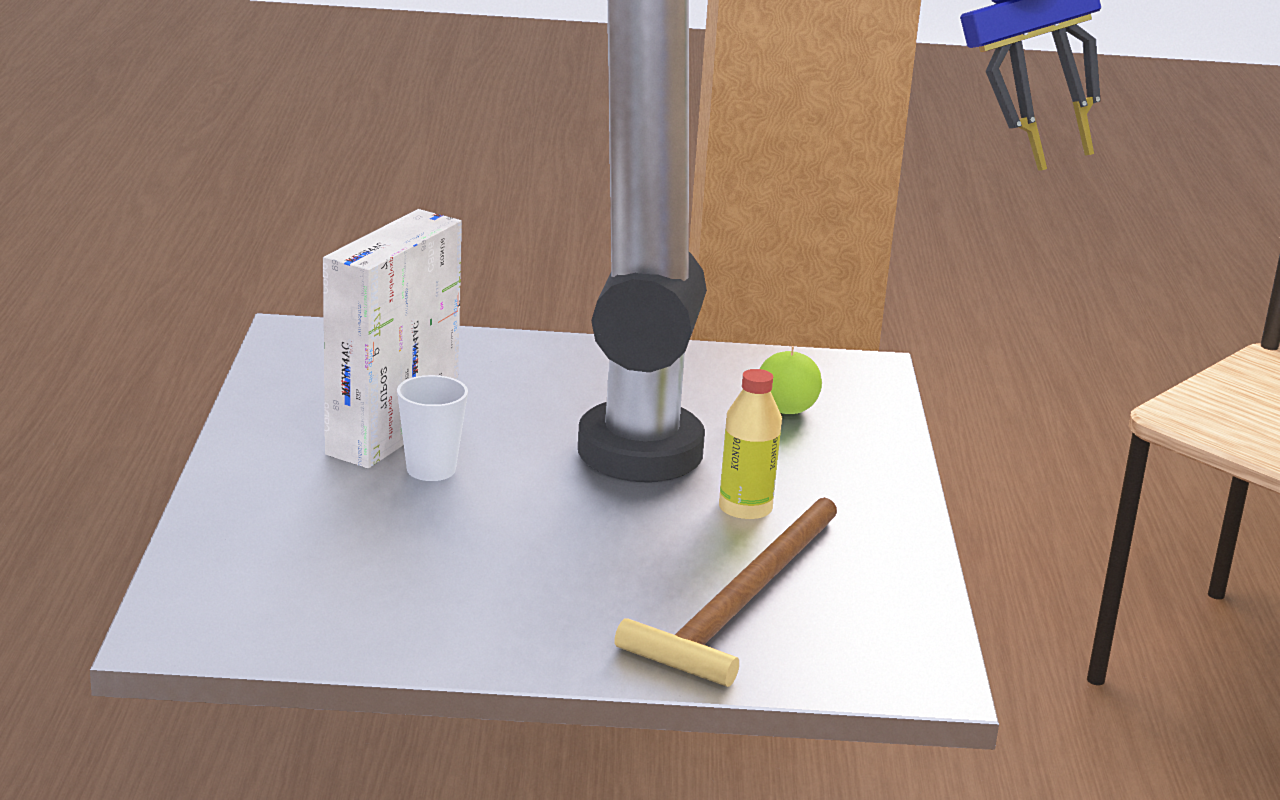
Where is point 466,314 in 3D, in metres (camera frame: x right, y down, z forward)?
(-0.364, -0.180, 4.294)

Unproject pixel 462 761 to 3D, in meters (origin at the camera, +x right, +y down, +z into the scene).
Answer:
(-0.251, 0.512, 2.896)

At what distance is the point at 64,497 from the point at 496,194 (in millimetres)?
1712

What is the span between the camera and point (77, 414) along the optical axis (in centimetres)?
378.1

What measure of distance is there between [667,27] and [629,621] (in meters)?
0.556

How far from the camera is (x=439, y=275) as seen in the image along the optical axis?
6.902 feet

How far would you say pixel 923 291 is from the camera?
4.556m

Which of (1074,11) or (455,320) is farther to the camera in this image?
(455,320)

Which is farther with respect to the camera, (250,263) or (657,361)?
(250,263)

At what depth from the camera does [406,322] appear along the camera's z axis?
207.0cm

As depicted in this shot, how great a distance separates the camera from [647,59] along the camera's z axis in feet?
6.303

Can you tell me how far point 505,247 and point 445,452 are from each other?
2.625m

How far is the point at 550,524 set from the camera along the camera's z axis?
199.9 centimetres

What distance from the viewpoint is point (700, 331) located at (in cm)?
304.7

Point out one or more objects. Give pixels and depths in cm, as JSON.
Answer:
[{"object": "bottle", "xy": [751, 449], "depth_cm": 199.9}, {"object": "cup", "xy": [431, 424], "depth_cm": 202.7}]

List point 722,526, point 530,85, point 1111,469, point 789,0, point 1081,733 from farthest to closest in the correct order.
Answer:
point 530,85 > point 1111,469 > point 1081,733 > point 789,0 > point 722,526

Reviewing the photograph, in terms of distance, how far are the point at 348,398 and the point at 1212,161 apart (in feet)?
12.951

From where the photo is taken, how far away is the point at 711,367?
7.701ft
